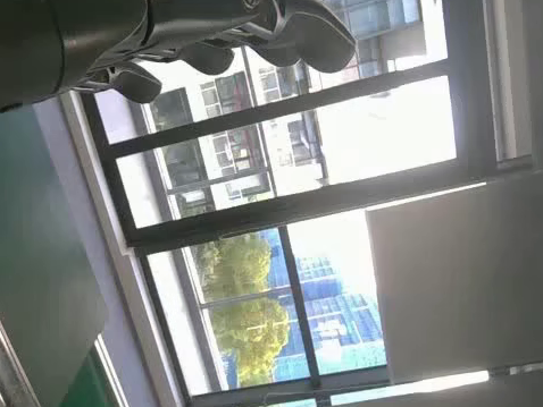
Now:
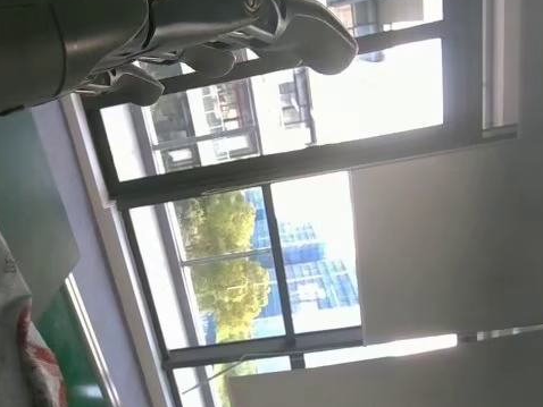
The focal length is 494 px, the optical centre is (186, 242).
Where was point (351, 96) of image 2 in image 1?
[361, 134]
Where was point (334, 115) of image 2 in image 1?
[345, 151]
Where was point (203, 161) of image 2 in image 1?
[217, 202]
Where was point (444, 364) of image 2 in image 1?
[477, 398]
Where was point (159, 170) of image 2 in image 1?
[175, 215]
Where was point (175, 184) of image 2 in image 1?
[191, 228]
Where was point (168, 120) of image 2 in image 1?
[180, 163]
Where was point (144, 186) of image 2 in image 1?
[161, 231]
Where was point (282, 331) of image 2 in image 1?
[306, 372]
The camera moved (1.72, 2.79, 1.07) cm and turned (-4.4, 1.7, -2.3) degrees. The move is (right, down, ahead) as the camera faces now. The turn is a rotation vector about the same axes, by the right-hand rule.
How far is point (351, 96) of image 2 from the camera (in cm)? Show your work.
In image 1: (361, 134)
Lens distortion: small
With the camera's turn undone = (361, 134) rotated by (4.4, -1.7, 2.3) degrees = (353, 102)
Parallax in y = 102 - 96 = 6 px, too small to triangulate
Depth by eye ≈ 264.5 cm
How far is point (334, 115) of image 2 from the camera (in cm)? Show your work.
In image 1: (345, 151)
Lens distortion: small
With the camera's turn undone = (345, 151) rotated by (4.4, -1.7, 2.3) degrees = (336, 118)
Parallax in y = 118 - 115 = 3 px, too small to triangulate
Depth by eye ≈ 267.8 cm
